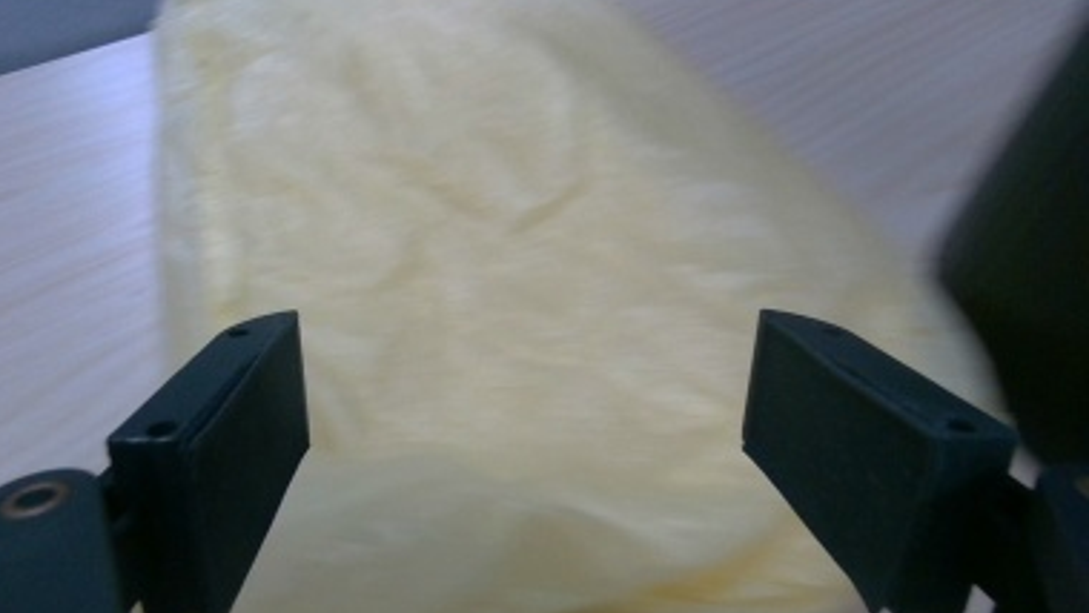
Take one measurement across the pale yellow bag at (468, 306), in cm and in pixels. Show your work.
Real span ≈ 27.9 cm
Edges: (167, 306), (935, 306)
Span in pixels = 935 − 167 = 768 px
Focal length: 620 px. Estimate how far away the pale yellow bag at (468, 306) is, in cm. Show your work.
Distance from the camera = focal length × real span ÷ span in pixels = 620 × 27.9 ÷ 768 = 22.5 cm
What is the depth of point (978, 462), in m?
0.064
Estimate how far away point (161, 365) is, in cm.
20.9
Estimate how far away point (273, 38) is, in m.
0.355
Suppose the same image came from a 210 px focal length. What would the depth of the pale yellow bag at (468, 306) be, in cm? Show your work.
Distance from the camera = focal length × real span ÷ span in pixels = 210 × 27.9 ÷ 768 = 7.6 cm
